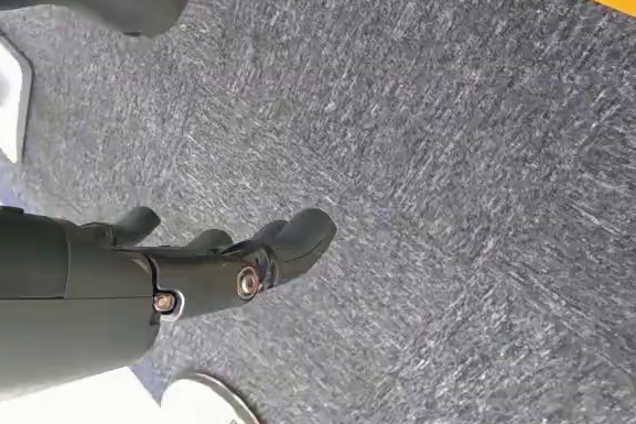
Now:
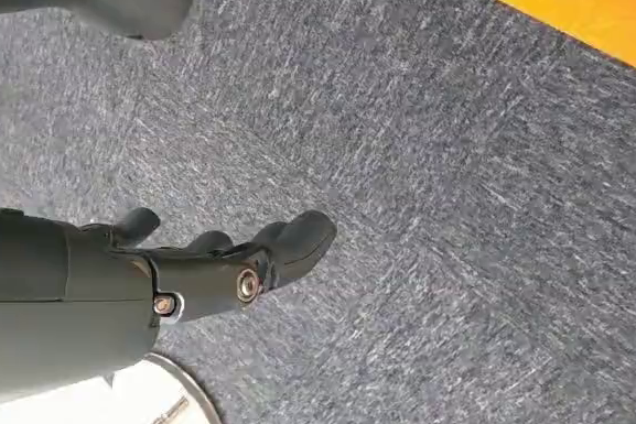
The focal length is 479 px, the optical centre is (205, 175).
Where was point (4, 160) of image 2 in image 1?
[56, 175]
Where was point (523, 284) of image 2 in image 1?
[622, 317]
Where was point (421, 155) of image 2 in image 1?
[497, 172]
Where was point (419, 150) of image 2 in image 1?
[495, 166]
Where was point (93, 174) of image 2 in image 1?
[142, 190]
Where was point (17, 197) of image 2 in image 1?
[68, 212]
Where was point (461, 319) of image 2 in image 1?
[546, 353]
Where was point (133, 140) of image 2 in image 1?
[183, 156]
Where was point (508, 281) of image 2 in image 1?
[604, 313]
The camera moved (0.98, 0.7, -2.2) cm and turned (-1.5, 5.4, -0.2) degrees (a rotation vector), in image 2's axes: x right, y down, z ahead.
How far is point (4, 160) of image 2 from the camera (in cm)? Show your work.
Match in image 1: (56, 175)
Lens distortion: small
Without the rotation = (56, 175) rotated by (1.5, -5.4, 0.2) degrees = (5, 162)
Disparity in y = 162 - 160 = 2 px, too small to triangulate
Estimated depth ≈ 110.3 cm
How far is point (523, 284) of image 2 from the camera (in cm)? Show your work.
Match in image 1: (622, 317)
Lens distortion: small
Without the rotation = (622, 317) rotated by (1.5, -5.4, 0.2) degrees = (546, 295)
Disparity in x = 546 - 523 = 23 px
Pixels from centre = 546 - 205 = 341 px
Depth = (focal length × move right - pixels from centre × move ahead) / disparity = (479 × 0.98 - 341 × (-2.2)) / 23 = (469.42 - (-750.2)) / 23 = 1219.62 / 23 = 53.0 cm
